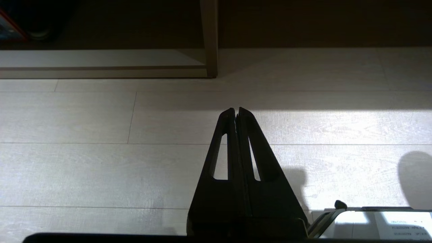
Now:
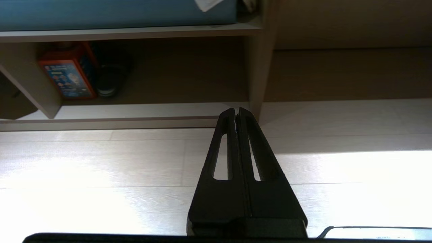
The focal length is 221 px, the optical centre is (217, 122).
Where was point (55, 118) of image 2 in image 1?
out of view
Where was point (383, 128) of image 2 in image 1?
[361, 82]
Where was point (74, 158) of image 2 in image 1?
[16, 111]
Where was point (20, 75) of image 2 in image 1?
out of view
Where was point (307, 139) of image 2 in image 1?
[272, 94]
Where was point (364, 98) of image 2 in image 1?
[349, 45]
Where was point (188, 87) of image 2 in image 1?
[139, 29]
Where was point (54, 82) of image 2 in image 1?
out of view
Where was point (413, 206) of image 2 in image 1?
[369, 170]
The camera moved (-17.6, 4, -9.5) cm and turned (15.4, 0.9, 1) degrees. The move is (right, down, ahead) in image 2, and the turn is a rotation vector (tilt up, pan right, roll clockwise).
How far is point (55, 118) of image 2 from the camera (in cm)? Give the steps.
In image 1: out of view, so can't triangulate
Depth ≈ 87.2 cm
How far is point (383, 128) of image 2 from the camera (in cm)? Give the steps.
In image 1: (361, 82)
Lens distortion: small
With the camera's turn undone = (361, 82) rotated by (-15.4, -0.9, -1) degrees = (354, 140)
Disparity in x = 354 - 383 = -29 px
Pixels from centre = 354 - 217 = 137 px
Depth = (focal length · move right - pixels from centre · move ahead) / disparity = (221 · (-17.6) - 137 · (-9.5)) / (-29) = (-3889.6 - (-1301.5)) / (-29) = -2588.1 / (-29) = 89.2 cm
